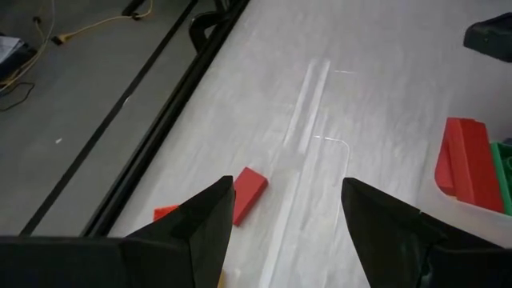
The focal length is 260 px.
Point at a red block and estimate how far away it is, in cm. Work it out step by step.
Location: (474, 173)
Edges: (463, 118), (480, 205)
Size in pixels = √((480 − 463)² + (205 − 118)²) = 89 px
Real size ≈ 7.1 cm
Distance from the camera = focal length × real size / size in pixels = 260 × 7.1 / 89 = 20.7 cm
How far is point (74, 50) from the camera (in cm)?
249.5
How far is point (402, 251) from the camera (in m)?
0.066
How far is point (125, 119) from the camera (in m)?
1.825
